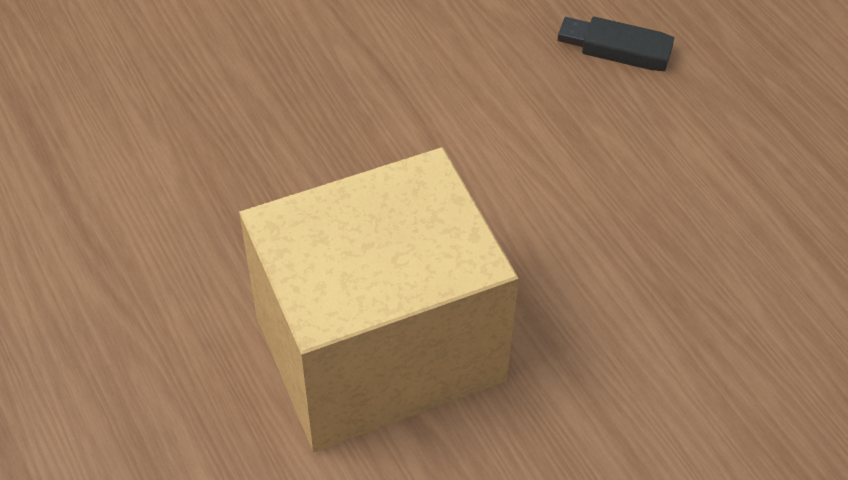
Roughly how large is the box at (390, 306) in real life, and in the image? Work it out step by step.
True span ≈ 8.8 cm
Opposite edges: (343, 179), (428, 409)
Apparent span = √((428 - 343)² + (409 - 179)²) = 245 px
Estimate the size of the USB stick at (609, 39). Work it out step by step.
True span ≈ 4.9 cm
Opposite edges: (560, 28), (669, 54)
Apparent span = √((669 - 560)² + (54 - 28)²) = 112 px
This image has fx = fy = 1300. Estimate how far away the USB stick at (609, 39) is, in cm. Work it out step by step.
Depth = focal length × true span / apparent span = 1300 × 4.9 / 112 = 56.9 cm
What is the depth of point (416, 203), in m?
0.440
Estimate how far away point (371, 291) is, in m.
0.418
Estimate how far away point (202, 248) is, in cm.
50.9
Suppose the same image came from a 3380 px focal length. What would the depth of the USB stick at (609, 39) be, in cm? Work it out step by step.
Depth = focal length × true span / apparent span = 3380 × 4.9 / 112 = 147.9 cm
